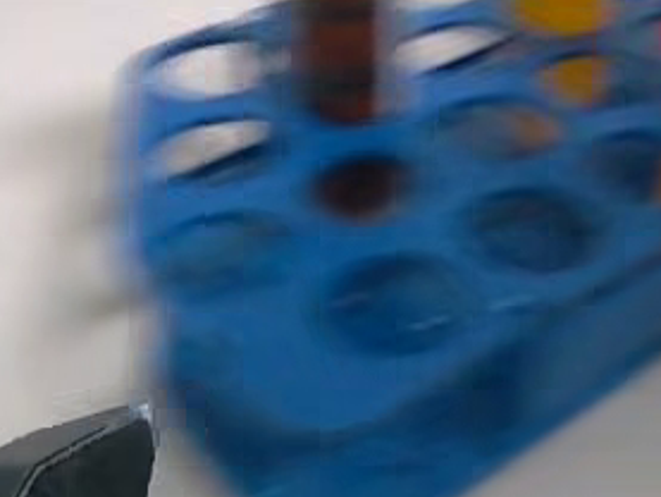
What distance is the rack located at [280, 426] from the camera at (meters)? The depth is 0.155 m.
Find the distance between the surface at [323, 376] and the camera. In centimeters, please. The camera is 16.1 cm from the surface at [323, 376].
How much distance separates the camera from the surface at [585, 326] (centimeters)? About 18.5 cm from the camera.
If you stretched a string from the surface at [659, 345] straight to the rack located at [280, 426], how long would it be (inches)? Approximately 4.0 in.
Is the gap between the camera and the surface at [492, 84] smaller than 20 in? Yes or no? yes
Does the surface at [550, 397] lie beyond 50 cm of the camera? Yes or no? no
